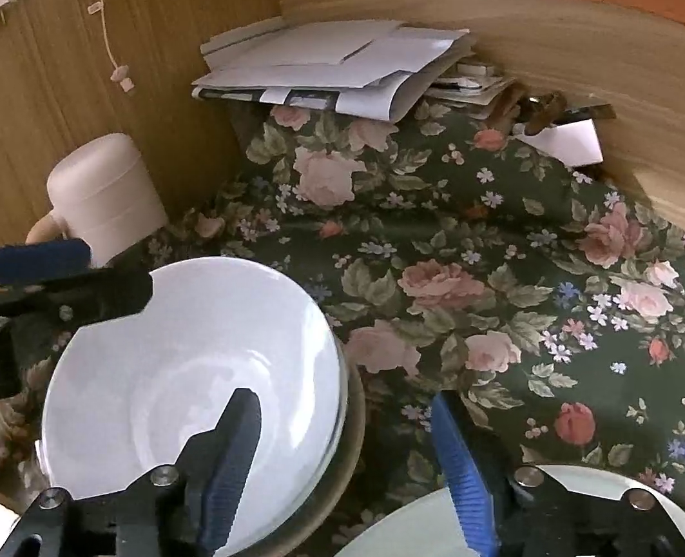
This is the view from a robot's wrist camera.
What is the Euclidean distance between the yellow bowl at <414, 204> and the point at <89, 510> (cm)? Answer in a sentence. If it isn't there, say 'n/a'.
n/a

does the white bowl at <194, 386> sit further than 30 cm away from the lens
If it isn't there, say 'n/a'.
Nope

